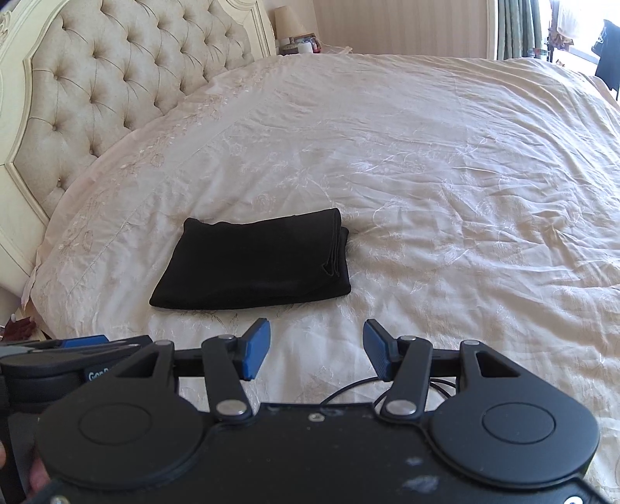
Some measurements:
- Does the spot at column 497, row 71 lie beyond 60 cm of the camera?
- yes
